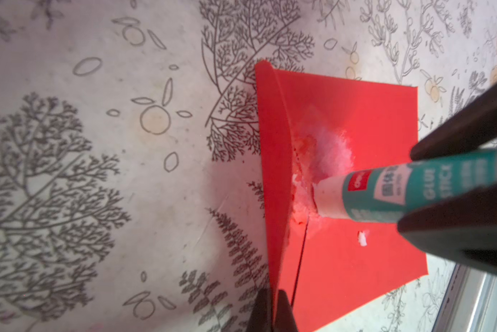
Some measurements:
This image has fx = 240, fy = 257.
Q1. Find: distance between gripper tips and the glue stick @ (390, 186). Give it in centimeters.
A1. 6.0 cm.

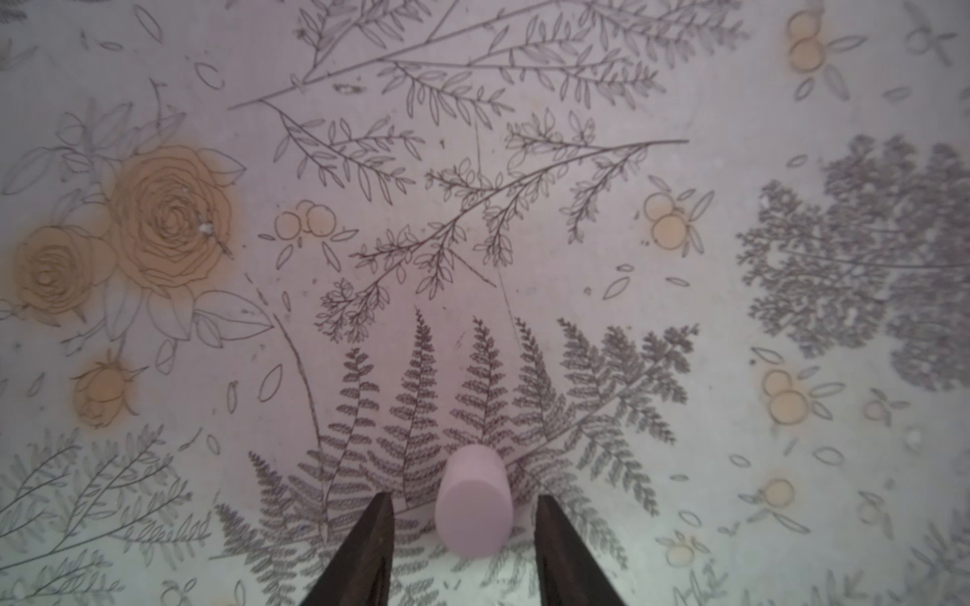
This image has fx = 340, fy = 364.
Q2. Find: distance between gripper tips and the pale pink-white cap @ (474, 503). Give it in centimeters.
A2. 1.5 cm.

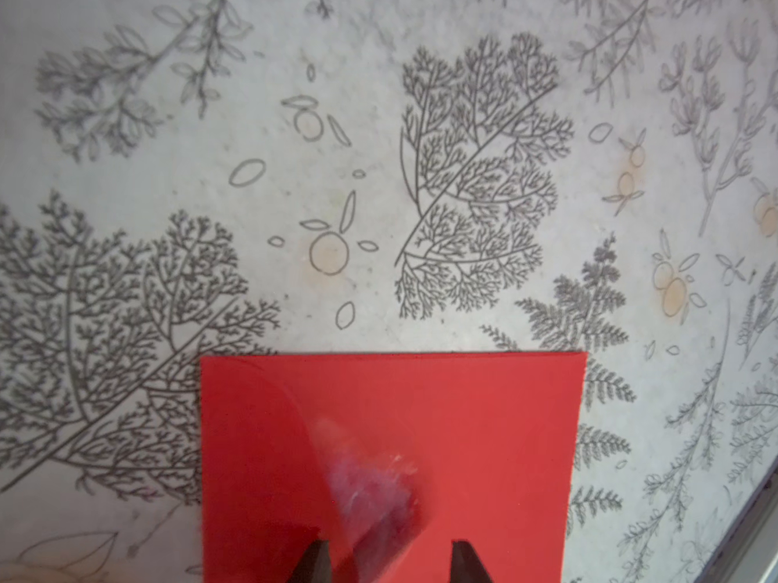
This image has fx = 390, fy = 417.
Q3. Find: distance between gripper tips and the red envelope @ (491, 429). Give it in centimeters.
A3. 3.8 cm.

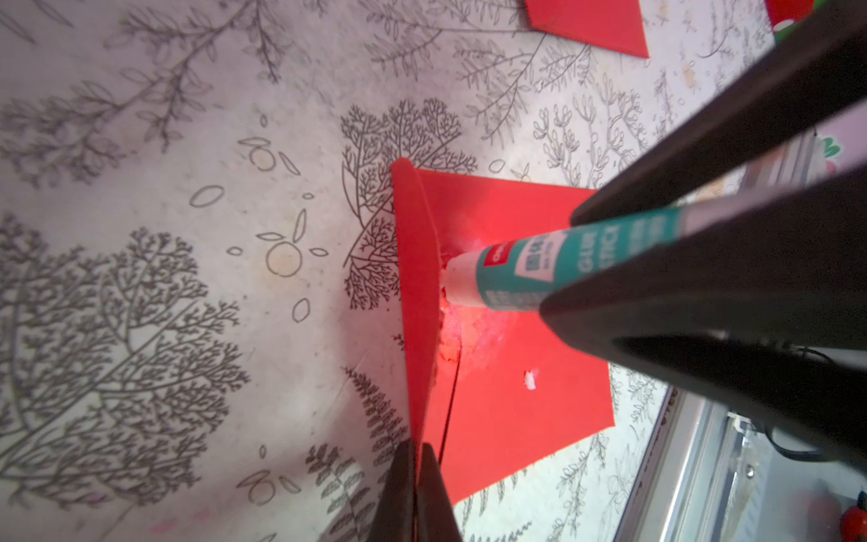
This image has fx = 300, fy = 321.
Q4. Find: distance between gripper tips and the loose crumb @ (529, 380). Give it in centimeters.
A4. 5.3 cm.

